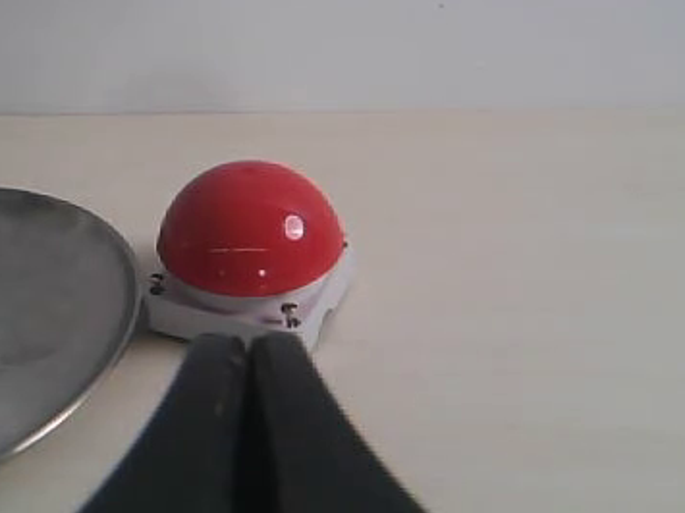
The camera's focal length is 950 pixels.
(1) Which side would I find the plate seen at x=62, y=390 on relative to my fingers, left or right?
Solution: Left
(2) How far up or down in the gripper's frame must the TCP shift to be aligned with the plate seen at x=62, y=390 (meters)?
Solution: 0.186 m down
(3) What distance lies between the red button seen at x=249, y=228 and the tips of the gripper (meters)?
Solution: 0.331 m
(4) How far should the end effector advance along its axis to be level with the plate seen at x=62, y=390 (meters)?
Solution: 0.268 m
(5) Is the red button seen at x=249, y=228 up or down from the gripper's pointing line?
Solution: Down
